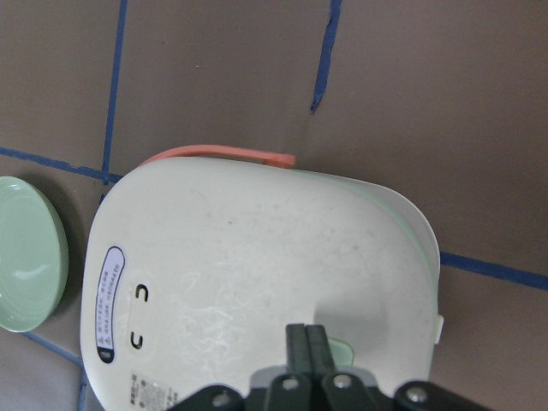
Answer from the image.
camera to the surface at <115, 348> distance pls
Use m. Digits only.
0.208
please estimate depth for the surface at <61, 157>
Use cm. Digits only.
49.1
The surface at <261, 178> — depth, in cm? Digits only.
18.2
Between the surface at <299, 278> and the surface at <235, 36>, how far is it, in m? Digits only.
0.289
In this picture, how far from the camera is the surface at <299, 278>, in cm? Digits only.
16.4
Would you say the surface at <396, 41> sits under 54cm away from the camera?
yes
